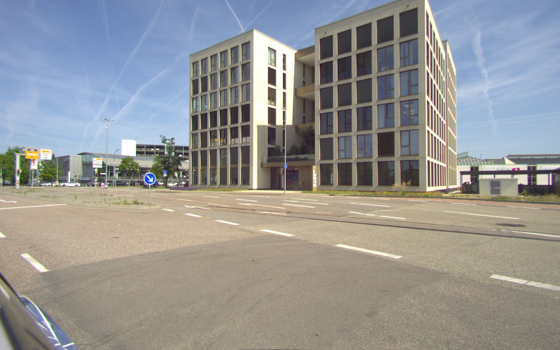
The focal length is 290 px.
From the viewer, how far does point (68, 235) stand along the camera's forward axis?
8514 mm

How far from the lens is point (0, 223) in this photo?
38.1 ft

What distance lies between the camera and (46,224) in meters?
11.0

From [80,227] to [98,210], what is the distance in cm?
688

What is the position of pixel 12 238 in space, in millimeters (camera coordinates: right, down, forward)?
(-7526, 1782, 8313)

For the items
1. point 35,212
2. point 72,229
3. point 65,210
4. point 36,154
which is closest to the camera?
point 72,229

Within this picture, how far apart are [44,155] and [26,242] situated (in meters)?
55.9

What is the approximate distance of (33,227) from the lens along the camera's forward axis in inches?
403

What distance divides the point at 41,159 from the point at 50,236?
181 feet

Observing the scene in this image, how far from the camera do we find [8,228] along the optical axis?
10221 millimetres

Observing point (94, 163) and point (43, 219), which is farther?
point (94, 163)

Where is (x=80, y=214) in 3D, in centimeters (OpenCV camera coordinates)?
(-960, 195, 1435)

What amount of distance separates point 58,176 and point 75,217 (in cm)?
7796

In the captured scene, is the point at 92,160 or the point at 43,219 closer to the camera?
the point at 43,219

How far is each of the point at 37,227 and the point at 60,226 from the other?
0.64 m

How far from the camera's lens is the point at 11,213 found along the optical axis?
51.1 ft

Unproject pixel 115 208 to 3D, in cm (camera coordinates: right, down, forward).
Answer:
(-887, 184, 1606)

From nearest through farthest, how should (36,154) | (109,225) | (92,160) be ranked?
(109,225) → (36,154) → (92,160)

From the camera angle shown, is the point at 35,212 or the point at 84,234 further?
the point at 35,212

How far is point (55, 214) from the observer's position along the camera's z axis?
14490 mm

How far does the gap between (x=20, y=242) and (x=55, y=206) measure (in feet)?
49.5

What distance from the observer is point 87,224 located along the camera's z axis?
10.7m

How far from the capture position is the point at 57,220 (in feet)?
39.7
